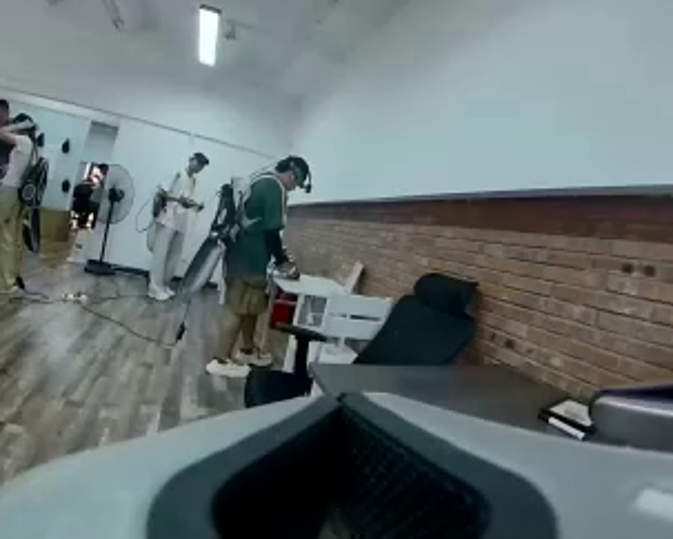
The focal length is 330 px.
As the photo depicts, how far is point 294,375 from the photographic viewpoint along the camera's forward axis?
1425 millimetres

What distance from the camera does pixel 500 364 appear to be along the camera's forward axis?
1.220 metres

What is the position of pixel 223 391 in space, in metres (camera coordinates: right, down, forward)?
(-0.711, 0.780, 2.032)

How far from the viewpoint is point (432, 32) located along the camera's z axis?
1802 mm

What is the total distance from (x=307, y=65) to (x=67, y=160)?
3.447 meters

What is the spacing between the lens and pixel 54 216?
3743 millimetres

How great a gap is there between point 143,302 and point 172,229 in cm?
88.8

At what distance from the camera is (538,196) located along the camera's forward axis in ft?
3.853

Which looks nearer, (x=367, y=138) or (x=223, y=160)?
(x=367, y=138)

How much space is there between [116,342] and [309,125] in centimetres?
332.3

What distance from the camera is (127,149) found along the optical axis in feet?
12.538

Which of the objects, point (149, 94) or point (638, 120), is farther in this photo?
point (149, 94)

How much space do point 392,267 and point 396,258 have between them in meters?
0.066

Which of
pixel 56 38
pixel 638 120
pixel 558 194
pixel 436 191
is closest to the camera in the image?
pixel 638 120

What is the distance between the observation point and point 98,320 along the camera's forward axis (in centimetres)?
248.1

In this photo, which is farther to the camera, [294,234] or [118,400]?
[294,234]

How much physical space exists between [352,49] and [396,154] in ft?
6.476

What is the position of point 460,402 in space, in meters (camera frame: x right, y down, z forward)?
(0.318, 0.348, 0.819)

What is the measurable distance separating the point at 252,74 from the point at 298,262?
2788 mm

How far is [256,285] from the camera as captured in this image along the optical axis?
2.212 m

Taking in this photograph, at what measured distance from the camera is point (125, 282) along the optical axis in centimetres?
373.6

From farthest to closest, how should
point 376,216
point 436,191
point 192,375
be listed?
point 376,216
point 192,375
point 436,191

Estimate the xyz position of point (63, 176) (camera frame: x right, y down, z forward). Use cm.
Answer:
(-368.3, -118.0, 368.6)
